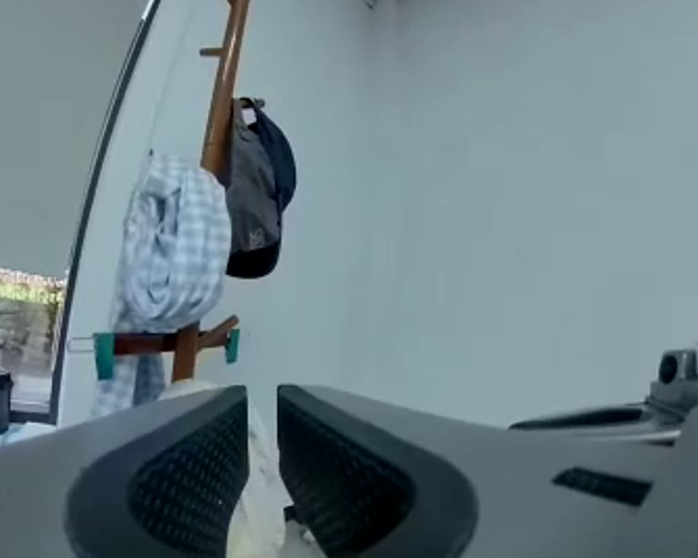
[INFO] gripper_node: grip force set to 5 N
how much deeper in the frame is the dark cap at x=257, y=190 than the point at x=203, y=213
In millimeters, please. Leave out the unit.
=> 97
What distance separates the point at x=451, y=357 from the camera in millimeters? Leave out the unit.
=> 1117
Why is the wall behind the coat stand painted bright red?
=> The wall isn't red; it's a plain pale bluish-grey.
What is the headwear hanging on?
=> A wooden coat stand
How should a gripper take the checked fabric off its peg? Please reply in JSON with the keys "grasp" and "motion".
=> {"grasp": "pinch a thick fold gently", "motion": "lift up and off the peg before pulling away"}
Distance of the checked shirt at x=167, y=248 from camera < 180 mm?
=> Nope
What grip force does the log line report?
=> 5 N
